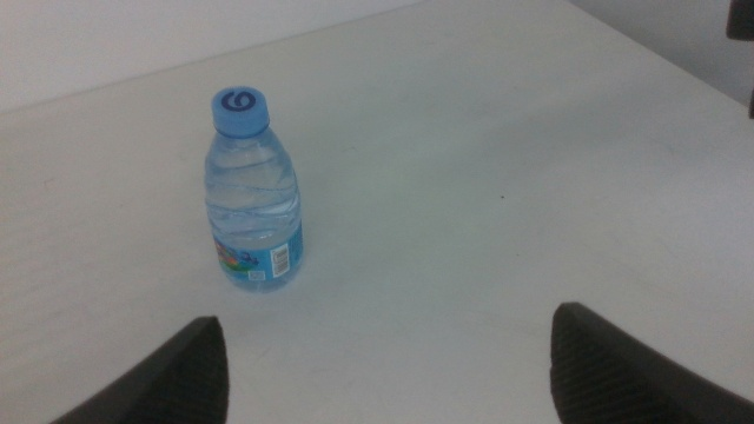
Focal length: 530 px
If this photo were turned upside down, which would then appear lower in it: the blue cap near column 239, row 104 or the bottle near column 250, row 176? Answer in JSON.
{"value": "the blue cap"}
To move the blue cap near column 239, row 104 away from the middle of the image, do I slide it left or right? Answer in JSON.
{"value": "left"}
